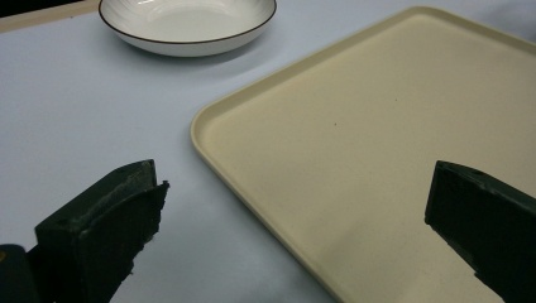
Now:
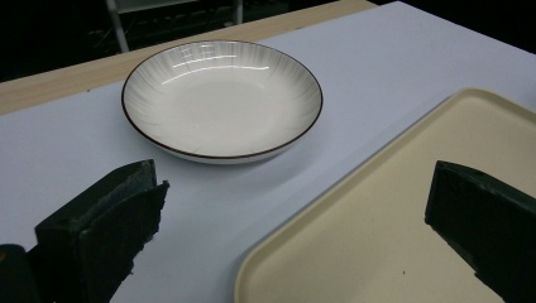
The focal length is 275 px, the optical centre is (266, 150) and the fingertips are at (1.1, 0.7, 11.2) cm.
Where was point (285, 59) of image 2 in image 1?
out of view
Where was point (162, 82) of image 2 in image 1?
[136, 3]
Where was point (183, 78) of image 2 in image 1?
[155, 3]
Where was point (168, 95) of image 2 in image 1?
[143, 16]
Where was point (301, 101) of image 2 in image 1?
[257, 6]
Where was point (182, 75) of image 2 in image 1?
[154, 0]
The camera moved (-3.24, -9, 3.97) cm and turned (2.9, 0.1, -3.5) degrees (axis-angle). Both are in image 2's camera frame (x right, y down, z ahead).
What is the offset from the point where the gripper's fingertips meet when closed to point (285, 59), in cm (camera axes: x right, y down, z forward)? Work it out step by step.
Same point in image 1: out of view, so can't triangulate
Estimated depth ≈ 30.6 cm
Right of the camera = (x - centre x) × depth / focal length = (285 - 266) × 30.6 / 275 = 2.1 cm
Down from the camera = (y - centre y) × depth / focal length = (59 - 150) × 30.6 / 275 = -10.1 cm
Offset = (right, down, depth) - fingertips = (2.1, -10.1, 30.6) - (1.1, 0.7, 11.2) = (1.0, -10.8, 19.4) cm
Between the fingers? no
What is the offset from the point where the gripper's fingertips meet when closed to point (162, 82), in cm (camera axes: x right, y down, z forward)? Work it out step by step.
Same point in image 1: (136, 3)
Lens distortion: small
Without the rotation = (136, 3) rotated by (-2.9, -0.1, 3.5) degrees = (147, 13)
Parallax in y = 13 - 82 = -69 px
Pixels from centre = 13 - 150 = -137 px
Depth = (focal length × move down - pixels from centre × move ahead) / parallax = (275 × (-9) - (-137) × 3.97) / (-69) = (-2475 - (-543.89)) / (-69) = -1931.11 / (-69) = 28.0 cm
Right of the camera = (x - centre x) × depth / focal length = (162 - 266) × 28.0 / 275 = -10.6 cm
Down from the camera = (y - centre y) × depth / focal length = (82 - 150) × 28.0 / 275 = -6.9 cm
Offset = (right, down, depth) - fingertips = (-10.6, -6.9, 28.0) - (1.1, 0.7, 11.2) = (-11.7, -7.6, 16.8) cm
Between the fingers? no
